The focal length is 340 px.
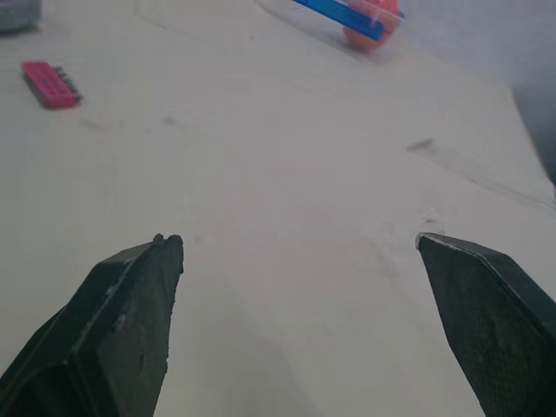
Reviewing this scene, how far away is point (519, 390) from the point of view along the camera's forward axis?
61 millimetres

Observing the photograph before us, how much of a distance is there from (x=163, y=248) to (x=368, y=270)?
140 mm

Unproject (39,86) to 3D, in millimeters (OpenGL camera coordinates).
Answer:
(-162, 83, -228)

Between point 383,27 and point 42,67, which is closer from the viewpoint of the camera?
point 42,67

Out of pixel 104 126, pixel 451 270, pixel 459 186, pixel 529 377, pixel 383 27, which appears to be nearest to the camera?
pixel 529 377

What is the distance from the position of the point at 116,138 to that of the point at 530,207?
1.209 feet

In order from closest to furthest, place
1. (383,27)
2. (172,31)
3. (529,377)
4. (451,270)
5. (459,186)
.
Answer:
1. (529,377)
2. (451,270)
3. (459,186)
4. (172,31)
5. (383,27)

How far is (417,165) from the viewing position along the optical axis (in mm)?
317

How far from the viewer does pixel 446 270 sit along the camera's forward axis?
8.5 cm

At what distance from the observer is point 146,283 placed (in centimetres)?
7.3

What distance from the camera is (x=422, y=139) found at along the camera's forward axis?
362 millimetres

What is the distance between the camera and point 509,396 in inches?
2.49

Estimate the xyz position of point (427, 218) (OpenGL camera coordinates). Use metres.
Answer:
(0.114, -0.007, -0.259)

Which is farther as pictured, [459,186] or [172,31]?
[172,31]

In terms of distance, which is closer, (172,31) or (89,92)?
(89,92)

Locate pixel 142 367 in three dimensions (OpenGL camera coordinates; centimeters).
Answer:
(-2.7, -3.2, -6.7)

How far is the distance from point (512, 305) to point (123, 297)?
0.07 meters

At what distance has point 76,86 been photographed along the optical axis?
0.798ft

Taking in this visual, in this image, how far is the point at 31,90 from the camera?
0.740 feet

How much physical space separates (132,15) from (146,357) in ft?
1.37

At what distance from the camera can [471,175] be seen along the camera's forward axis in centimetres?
33.7

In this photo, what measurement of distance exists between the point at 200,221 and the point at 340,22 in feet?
1.48

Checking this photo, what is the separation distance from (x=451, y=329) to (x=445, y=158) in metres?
0.30
